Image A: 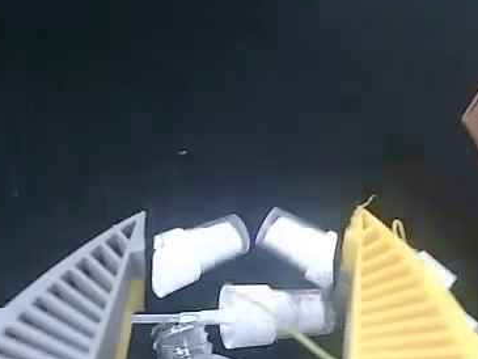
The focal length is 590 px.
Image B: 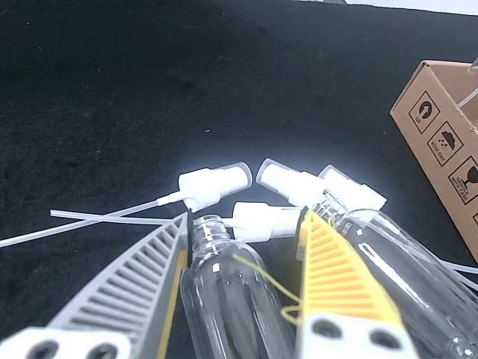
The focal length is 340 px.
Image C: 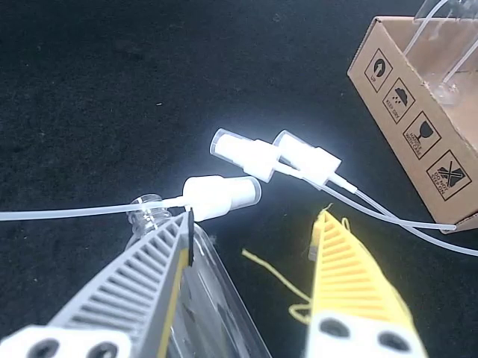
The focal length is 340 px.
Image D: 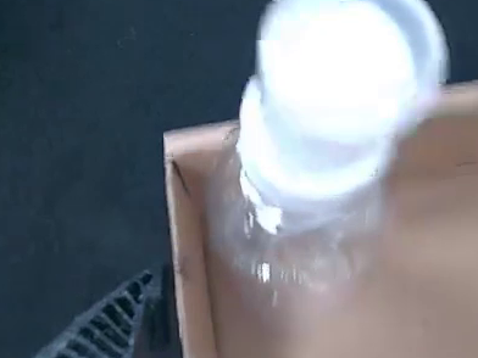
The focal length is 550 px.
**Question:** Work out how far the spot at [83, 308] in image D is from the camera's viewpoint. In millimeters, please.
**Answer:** 195

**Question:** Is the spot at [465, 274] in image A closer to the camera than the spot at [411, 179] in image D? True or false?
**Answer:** false

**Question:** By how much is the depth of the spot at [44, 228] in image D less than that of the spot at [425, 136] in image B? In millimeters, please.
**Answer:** 41

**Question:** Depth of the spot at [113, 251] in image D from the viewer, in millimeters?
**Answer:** 201

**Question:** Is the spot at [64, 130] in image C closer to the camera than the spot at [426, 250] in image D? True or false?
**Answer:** false

